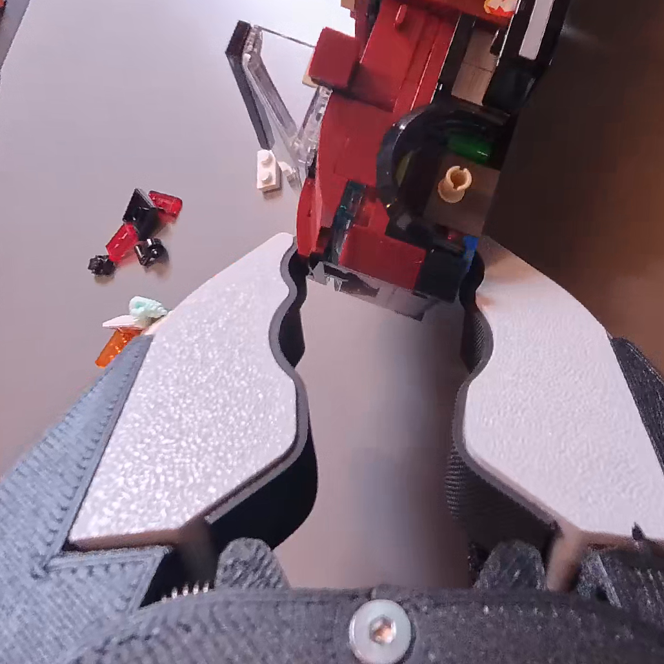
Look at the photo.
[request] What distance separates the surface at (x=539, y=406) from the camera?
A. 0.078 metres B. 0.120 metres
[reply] A.
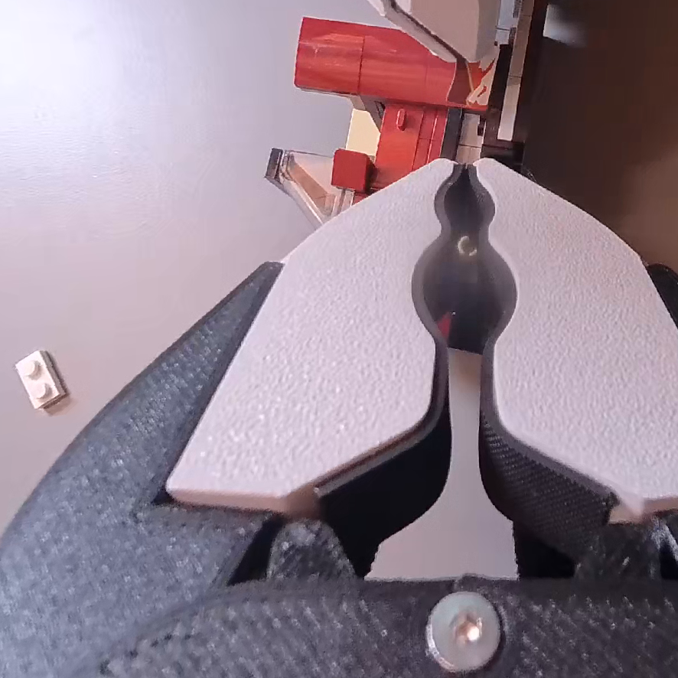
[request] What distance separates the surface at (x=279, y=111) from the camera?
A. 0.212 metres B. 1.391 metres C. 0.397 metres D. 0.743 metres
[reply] A.
